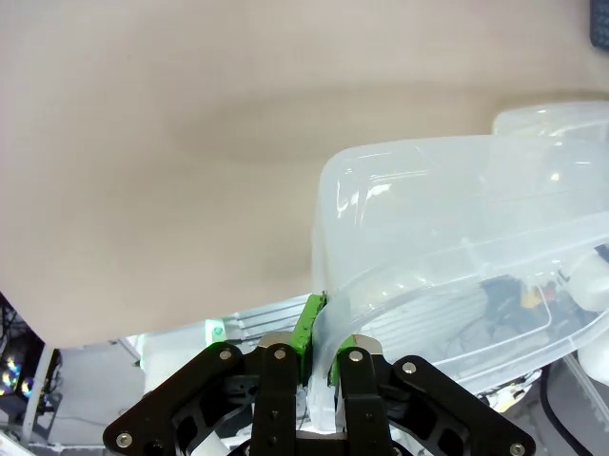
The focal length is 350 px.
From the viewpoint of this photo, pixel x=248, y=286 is 0.428 meters away.
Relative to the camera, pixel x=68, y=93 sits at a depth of 0.253 meters.
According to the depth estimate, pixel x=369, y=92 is 0.315 meters from the camera.
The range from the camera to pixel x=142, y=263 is 0.378 meters.
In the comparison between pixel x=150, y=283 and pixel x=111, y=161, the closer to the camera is pixel x=111, y=161.
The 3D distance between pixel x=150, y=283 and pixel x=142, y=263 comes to 0.033 meters.
